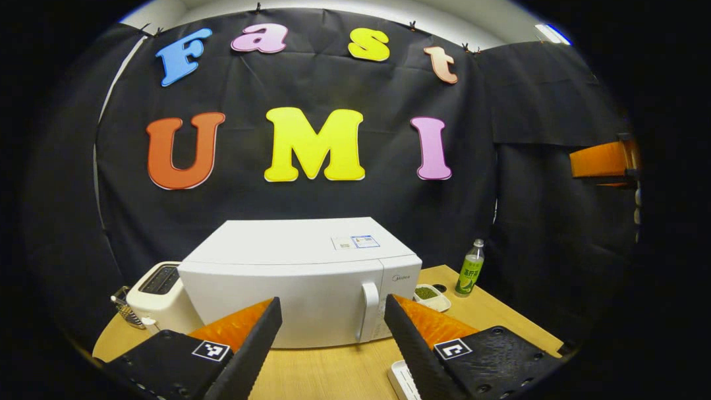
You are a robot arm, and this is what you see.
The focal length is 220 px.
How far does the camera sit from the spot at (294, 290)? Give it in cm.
Roughly 26.4 cm
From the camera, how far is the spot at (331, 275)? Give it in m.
Roughly 0.275 m
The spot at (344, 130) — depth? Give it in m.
Roughly 0.704 m
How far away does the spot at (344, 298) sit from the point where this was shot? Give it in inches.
Roughly 11.5 in
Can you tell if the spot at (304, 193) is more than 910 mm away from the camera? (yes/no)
No
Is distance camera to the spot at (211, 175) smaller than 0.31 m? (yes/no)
No
